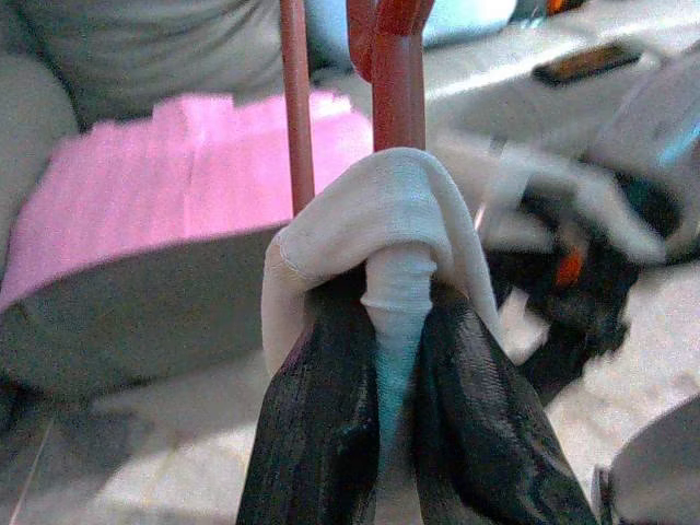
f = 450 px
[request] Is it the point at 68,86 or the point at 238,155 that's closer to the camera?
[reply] point at 238,155
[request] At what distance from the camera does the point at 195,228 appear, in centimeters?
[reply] 59.1
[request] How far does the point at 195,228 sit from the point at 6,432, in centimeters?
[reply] 69.4
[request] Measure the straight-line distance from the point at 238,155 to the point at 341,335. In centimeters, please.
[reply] 71.0
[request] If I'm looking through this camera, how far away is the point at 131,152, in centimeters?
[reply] 75.2
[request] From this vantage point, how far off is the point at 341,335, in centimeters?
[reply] 6.8
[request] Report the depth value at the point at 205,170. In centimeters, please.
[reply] 70.2
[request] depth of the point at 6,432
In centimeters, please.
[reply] 89.0
